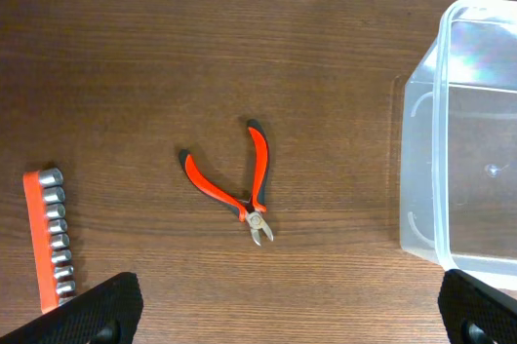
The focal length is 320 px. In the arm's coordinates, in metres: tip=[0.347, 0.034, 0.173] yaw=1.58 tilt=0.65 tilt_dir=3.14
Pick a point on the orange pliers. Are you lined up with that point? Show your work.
Orange pliers: pixel (249, 209)
Going straight down, the gripper lands at: (288, 255)
Offset right in the picture ≈ -0.035 m
Offset up in the picture ≈ 0.039 m
Picture right, in the arm's axes = (cos(yaw), sin(yaw)) = (cos(1.58), sin(1.58)) = (-0.009, 1.000)
Picture up, in the arm's axes = (-sin(yaw), cos(yaw)) = (-1.000, -0.009)
Move = offset right × picture right + offset up × picture up = -0.035 × (-0.009, 1.000) + 0.039 × (-1.000, -0.009) = (-0.039, -0.035) m
Target = tip + move = (0.347, 0.034) + (-0.039, -0.035) = (0.308, -0.001) m
Length of the move = √((-0.039)² + (-0.035)²) = 0.052 m
Lined up (within 0.02 m)? 0.052 ≥ 0.02, so no
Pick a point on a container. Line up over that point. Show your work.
Container: pixel (502, 170)
Going straight down, the gripper lands at: (288, 255)
Offset right in the picture ≈ 0.198 m
Offset up in the picture ≈ 0.079 m
Picture right, in the arm's axes = (cos(yaw), sin(yaw)) = (cos(1.58), sin(1.58)) = (-0.009, 1.000)
Picture up, in the arm's axes = (-sin(yaw), cos(yaw)) = (-1.000, -0.009)
Move = offset right × picture right + offset up × picture up = 0.198 × (-0.009, 1.000) + 0.079 × (-1.000, -0.009) = (-0.081, 0.197) m
Target = tip + move = (0.347, 0.034) + (-0.081, 0.197) = (0.266, 0.231) m
Length of the move = √((-0.081)² + 0.197²) = 0.213 m
Already lined up (within 0.02 m)? 0.213 ≥ 0.02, so no
